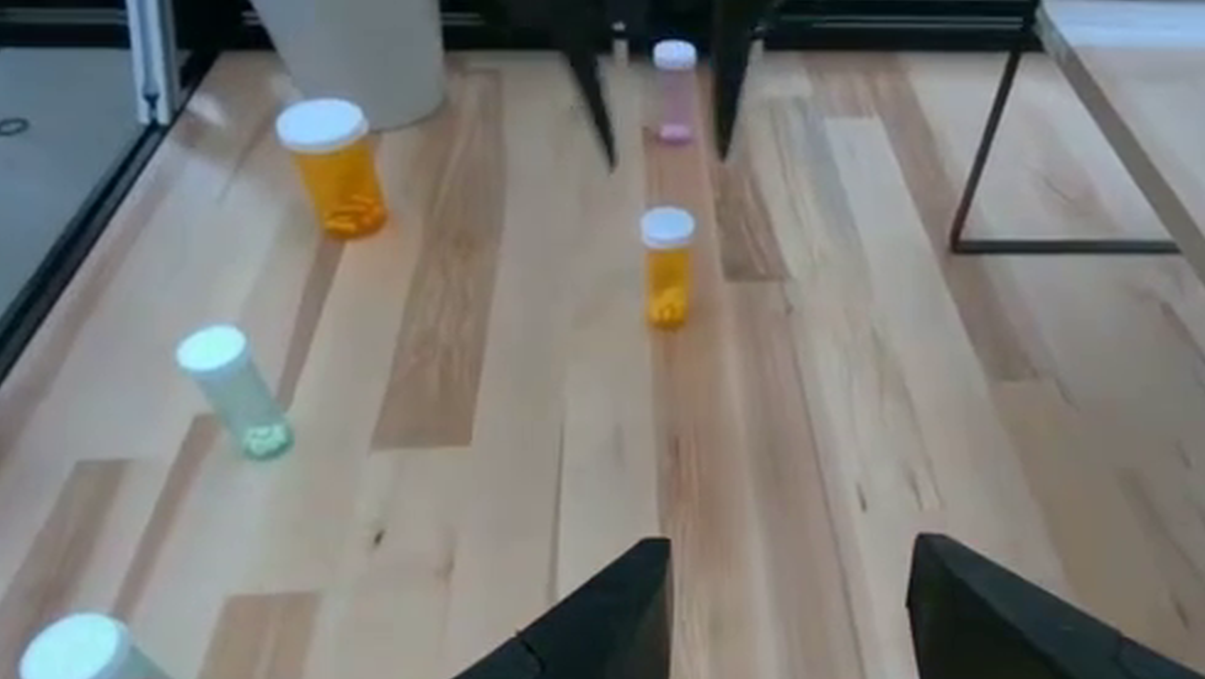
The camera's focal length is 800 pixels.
If the orange bottle at (323,126) were slid sideways to the nearer side edge of the photo, which edge would it reach, left or right? -> left
Which half of a mirrored copy of this photo contains the orange bottle at (323,126), right or left? -> right
